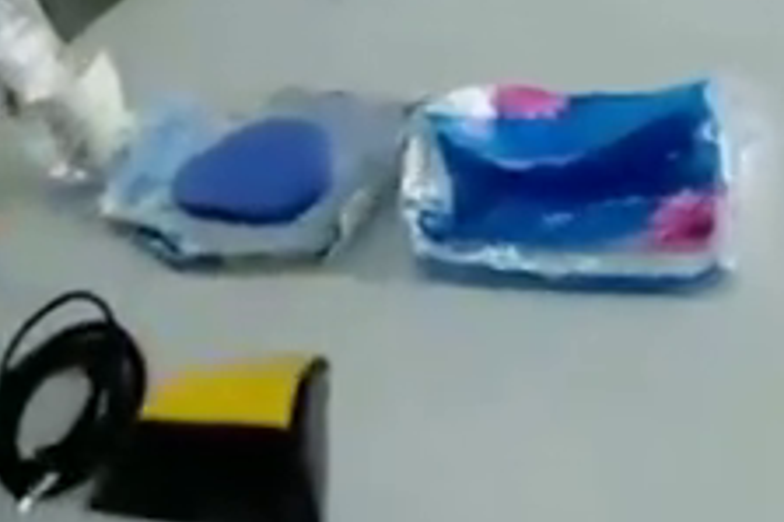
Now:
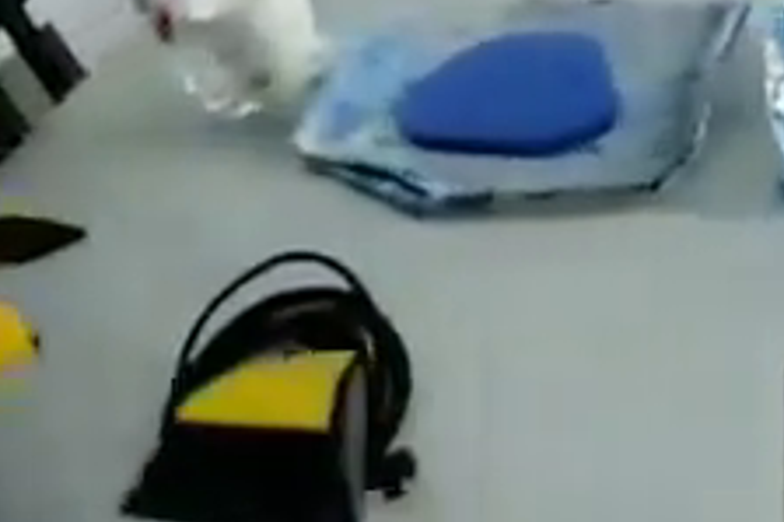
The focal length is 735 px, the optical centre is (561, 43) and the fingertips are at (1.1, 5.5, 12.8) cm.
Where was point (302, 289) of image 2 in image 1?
[85, 322]
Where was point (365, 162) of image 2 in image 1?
[145, 223]
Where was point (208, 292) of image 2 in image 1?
[19, 322]
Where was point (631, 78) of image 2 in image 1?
[343, 161]
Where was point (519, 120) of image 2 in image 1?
[255, 193]
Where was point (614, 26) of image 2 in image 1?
[341, 116]
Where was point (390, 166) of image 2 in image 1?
[160, 227]
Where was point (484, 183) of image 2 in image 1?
[218, 245]
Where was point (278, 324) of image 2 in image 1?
[78, 349]
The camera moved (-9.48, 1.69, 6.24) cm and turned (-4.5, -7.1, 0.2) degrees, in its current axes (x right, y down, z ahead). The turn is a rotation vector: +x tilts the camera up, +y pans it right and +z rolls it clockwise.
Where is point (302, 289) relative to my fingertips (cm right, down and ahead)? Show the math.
In image 1: (85, 322)
Lens distortion: too large to triangulate
Depth by eye ≈ 26.8 cm
Right of the camera ≈ -10.3 cm
Down from the camera ≈ 9.8 cm
From the fingertips = (right, down, depth) - fingertips = (-10.3, 9.8, 26.8) - (1.1, 5.5, 12.8) = (-11.4, 4.3, 14.0) cm
Would closing now pinch that exact spot? no
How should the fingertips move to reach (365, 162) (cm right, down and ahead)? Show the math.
In image 1: (145, 223)
Lens distortion: too large to triangulate
Depth by eye ≈ 32.1 cm
Right of the camera ≈ -8.8 cm
Down from the camera ≈ 5.4 cm
From the fingertips = (right, down, depth) - fingertips = (-8.8, 5.4, 32.1) - (1.1, 5.5, 12.8) = (-9.9, -0.1, 19.3) cm
Would closing now pinch that exact spot? no
